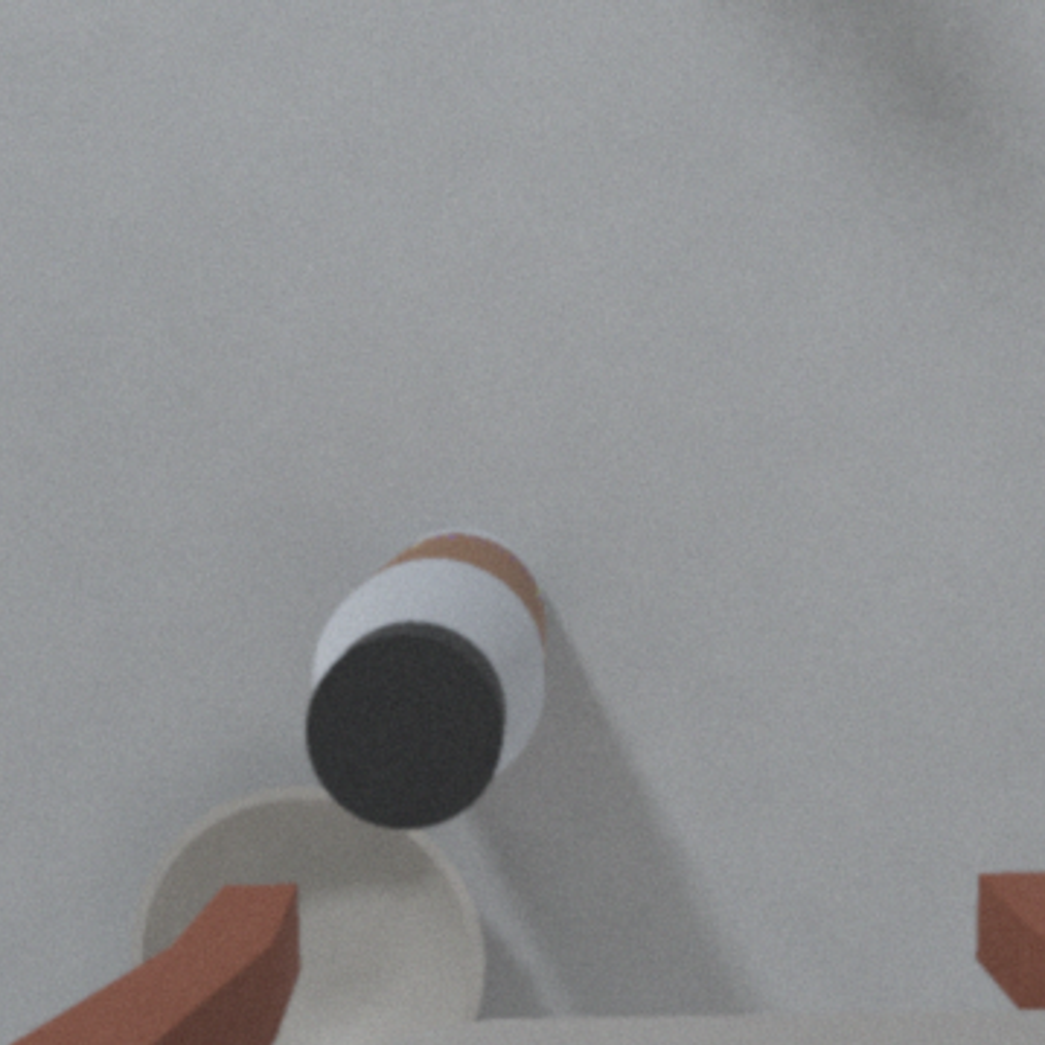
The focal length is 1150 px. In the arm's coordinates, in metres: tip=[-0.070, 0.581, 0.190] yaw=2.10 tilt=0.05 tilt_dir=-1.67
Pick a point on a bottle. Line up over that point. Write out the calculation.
Bottle: pixel (426, 682)
Where the gripper would land: (590, 666)
Error right in the picture ≈ -0.029 m
Error up in the picture ≈ 0.022 m
Picture right, in the arm's axes = (cos(yaw), sin(yaw)) = (cos(2.10), sin(2.10)) = (-0.505, 0.863)
Picture up, in the arm's axes = (-sin(yaw), cos(yaw)) = (-0.863, -0.505)
Move = error right × picture right + error up × picture up = -0.029 × (-0.505, 0.863) + 0.022 × (-0.863, -0.505) = (-0.004, -0.036) m
Goal = tip + move = (-0.070, 0.581) + (-0.004, -0.036) = (-0.074, 0.545) m
Length of the move = √((-0.004)² + (-0.036)²) = 0.036 m
Lined up before the move (within 0.02 m)? 0.036 ≥ 0.02, so no
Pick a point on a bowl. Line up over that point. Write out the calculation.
Bowl: pixel (356, 915)
Where the gripper would land: (590, 666)
Error right in the picture ≈ -0.060 m
Error up in the picture ≈ -0.063 m
Picture right, in the arm's axes = (cos(yaw), sin(yaw)) = (cos(2.10), sin(2.10)) = (-0.505, 0.863)
Picture up, in the arm's axes = (-sin(yaw), cos(yaw)) = (-0.863, -0.505)
Move = error right × picture right + error up × picture up = -0.060 × (-0.505, 0.863) + (-0.063) × (-0.863, -0.505) = (0.085, -0.020) m
Goal = tip + move = (-0.070, 0.581) + (0.085, -0.020) = (0.015, 0.561) m
Length of the move = √(0.085² + (-0.020)²) = 0.087 m
Lined up before the move (within 0.02 m)? 0.087 ≥ 0.02, so no
